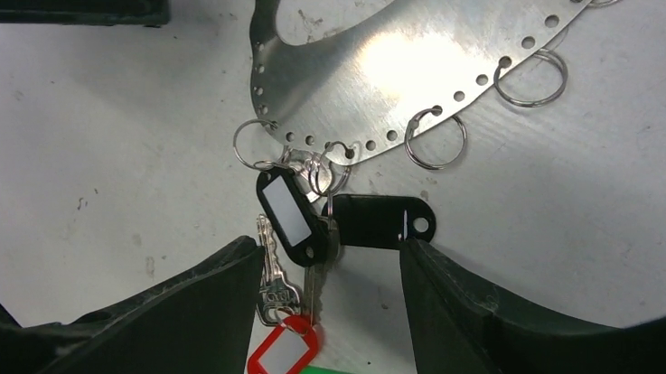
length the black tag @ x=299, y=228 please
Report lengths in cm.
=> 4.7 centimetres or so.
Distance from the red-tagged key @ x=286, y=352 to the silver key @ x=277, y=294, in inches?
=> It comes to 1.1 inches.
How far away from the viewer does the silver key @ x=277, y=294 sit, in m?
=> Looks like 0.184 metres.
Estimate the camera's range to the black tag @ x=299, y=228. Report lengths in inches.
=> 6.8 inches, roughly.
